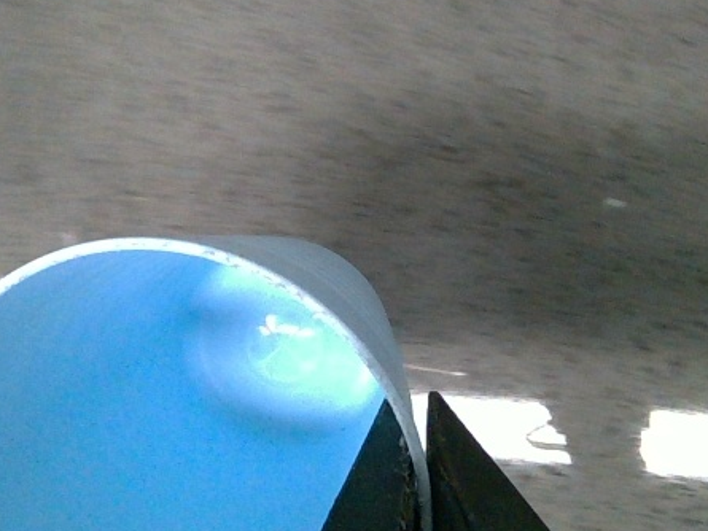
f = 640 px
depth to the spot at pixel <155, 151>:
24.8 centimetres
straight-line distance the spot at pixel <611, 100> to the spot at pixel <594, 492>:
12.3 centimetres
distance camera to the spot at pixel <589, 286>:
19.9 centimetres
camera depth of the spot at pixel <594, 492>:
20.1 centimetres
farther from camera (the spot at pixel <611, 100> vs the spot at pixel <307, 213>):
the spot at pixel <307, 213>
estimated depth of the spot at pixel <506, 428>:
20.8 centimetres
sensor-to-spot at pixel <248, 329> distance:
18.7 centimetres
